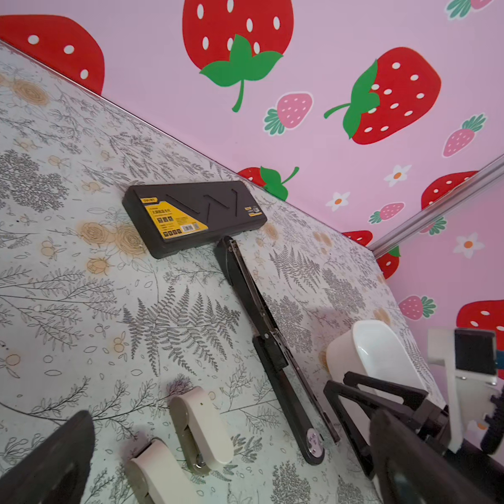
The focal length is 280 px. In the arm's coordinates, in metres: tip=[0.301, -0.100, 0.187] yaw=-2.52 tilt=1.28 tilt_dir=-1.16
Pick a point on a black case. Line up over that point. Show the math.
Black case: pixel (219, 203)
Spot straight below the gripper: (87, 491)
Gap right in the picture ≈ 0.078 m
Gap up in the picture ≈ 0.339 m
Picture right, in the arm's axes = (cos(yaw), sin(yaw)) = (cos(-2.52), sin(-2.52)) = (-0.813, -0.582)
Picture up, in the arm's axes = (-sin(yaw), cos(yaw)) = (0.582, -0.813)
Move = gap right × picture right + gap up × picture up = 0.078 × (-0.813, -0.582) + 0.339 × (0.582, -0.813) = (0.134, -0.321) m
Goal = tip + move = (0.301, -0.100) + (0.134, -0.321) = (0.435, -0.421) m
Distance to move = √(0.134² + (-0.321)²) = 0.348 m
Lined up to begin with (within 0.02 m)? 0.348 ≥ 0.02, so no
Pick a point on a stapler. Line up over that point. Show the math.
Stapler: pixel (272, 349)
Spot straight below the gripper: (87, 491)
Gap right in the picture ≈ 0.173 m
Gap up in the picture ≈ 0.142 m
Picture right, in the arm's axes = (cos(yaw), sin(yaw)) = (cos(-2.52), sin(-2.52)) = (-0.813, -0.582)
Picture up, in the arm's axes = (-sin(yaw), cos(yaw)) = (0.582, -0.813)
Move = gap right × picture right + gap up × picture up = 0.173 × (-0.813, -0.582) + 0.142 × (0.582, -0.813) = (-0.058, -0.216) m
Goal = tip + move = (0.301, -0.100) + (-0.058, -0.216) = (0.243, -0.316) m
Distance to move = √((-0.058)² + (-0.216)²) = 0.224 m
Lined up to begin with (within 0.02 m)? 0.224 ≥ 0.02, so no
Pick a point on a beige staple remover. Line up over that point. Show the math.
Beige staple remover: pixel (208, 448)
Spot straight below the gripper: (87, 491)
Gap right in the picture ≈ 0.077 m
Gap up in the picture ≈ 0.027 m
Picture right, in the arm's axes = (cos(yaw), sin(yaw)) = (cos(-2.52), sin(-2.52)) = (-0.813, -0.582)
Picture up, in the arm's axes = (-sin(yaw), cos(yaw)) = (0.582, -0.813)
Move = gap right × picture right + gap up × picture up = 0.077 × (-0.813, -0.582) + 0.027 × (0.582, -0.813) = (-0.047, -0.067) m
Goal = tip + move = (0.301, -0.100) + (-0.047, -0.067) = (0.254, -0.167) m
Distance to move = √((-0.047)² + (-0.067)²) = 0.082 m
Lined up to begin with (within 0.02 m)? 0.082 ≥ 0.02, so no
